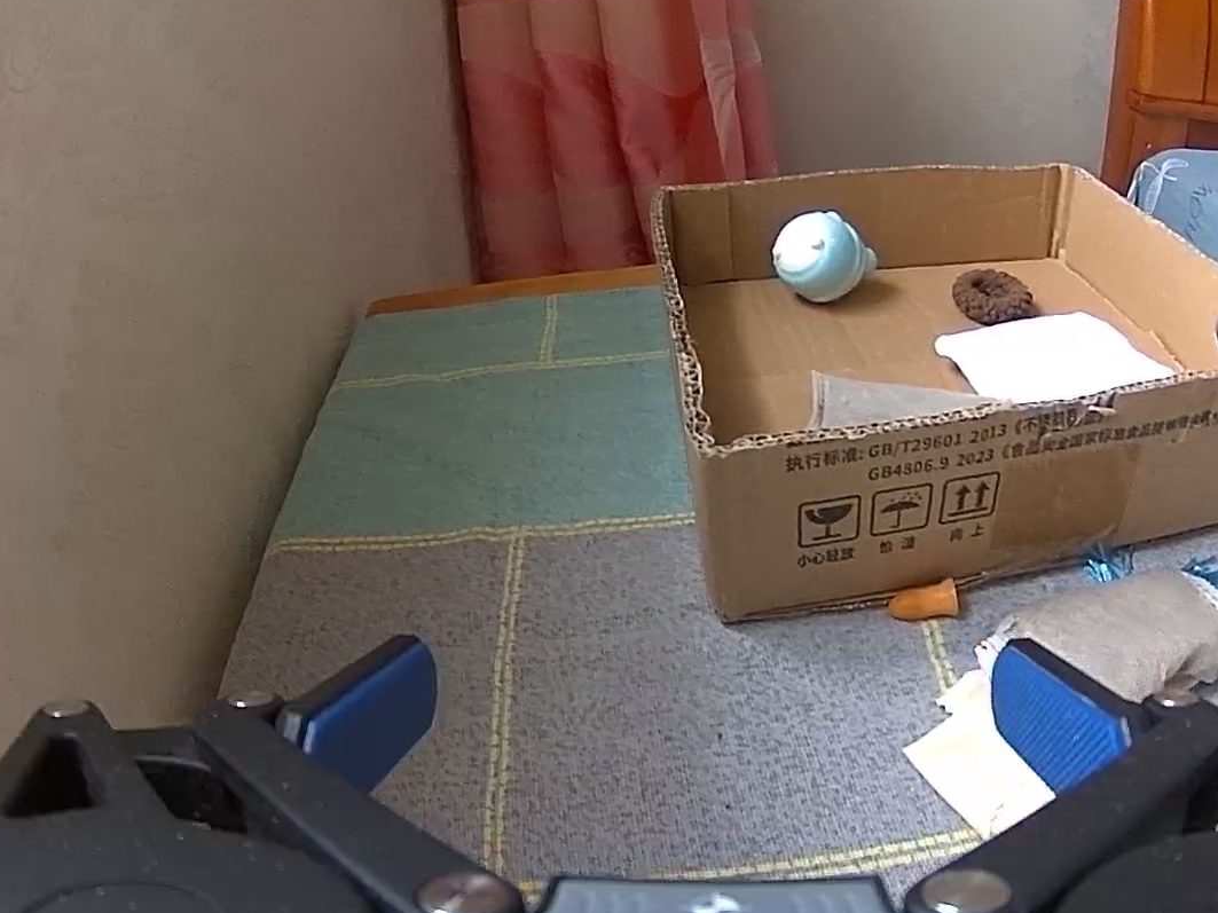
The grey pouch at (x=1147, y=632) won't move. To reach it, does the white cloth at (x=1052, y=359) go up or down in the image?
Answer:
down
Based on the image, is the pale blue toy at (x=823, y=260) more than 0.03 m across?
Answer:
Yes.
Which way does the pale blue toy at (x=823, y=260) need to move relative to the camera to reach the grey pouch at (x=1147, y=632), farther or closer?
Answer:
closer
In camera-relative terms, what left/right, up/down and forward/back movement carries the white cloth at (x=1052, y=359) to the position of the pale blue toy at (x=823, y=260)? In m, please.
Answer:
0.096 left, 0.055 up and 0.064 forward
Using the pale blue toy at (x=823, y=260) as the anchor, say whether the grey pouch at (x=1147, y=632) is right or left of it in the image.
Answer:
right
